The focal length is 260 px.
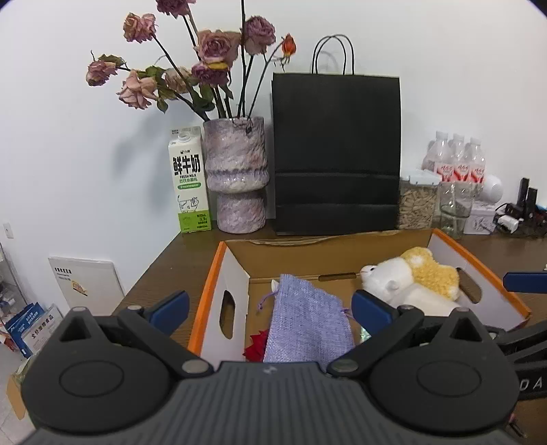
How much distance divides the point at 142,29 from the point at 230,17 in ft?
0.81

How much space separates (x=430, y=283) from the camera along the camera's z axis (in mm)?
268

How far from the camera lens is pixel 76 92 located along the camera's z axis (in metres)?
0.54

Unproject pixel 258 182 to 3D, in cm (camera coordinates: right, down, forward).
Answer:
(-2.6, -9.1, 50.0)

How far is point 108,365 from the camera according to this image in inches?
1.98

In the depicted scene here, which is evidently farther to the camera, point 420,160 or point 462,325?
point 420,160

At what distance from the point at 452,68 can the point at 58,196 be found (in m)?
1.30

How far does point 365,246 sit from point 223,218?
313mm

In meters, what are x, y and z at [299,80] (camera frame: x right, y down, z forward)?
(0.053, -0.278, 0.423)

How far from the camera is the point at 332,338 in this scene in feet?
0.80

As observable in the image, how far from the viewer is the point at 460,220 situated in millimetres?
458

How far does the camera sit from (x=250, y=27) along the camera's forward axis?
31.9cm

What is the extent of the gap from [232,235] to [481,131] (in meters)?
0.73

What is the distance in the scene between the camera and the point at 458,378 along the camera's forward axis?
0.04 meters

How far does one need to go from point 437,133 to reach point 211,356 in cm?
63.6

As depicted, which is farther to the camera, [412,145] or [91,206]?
[91,206]

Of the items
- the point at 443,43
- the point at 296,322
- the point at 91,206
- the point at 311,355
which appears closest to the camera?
the point at 311,355

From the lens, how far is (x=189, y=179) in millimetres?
522

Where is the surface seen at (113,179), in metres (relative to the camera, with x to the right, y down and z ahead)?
(-0.467, -0.144, 0.641)

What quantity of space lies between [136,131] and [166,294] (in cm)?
47.3

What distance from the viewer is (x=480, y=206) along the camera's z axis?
0.47m

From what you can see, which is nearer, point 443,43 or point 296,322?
point 296,322

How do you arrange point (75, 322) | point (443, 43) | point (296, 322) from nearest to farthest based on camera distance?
1. point (75, 322)
2. point (296, 322)
3. point (443, 43)
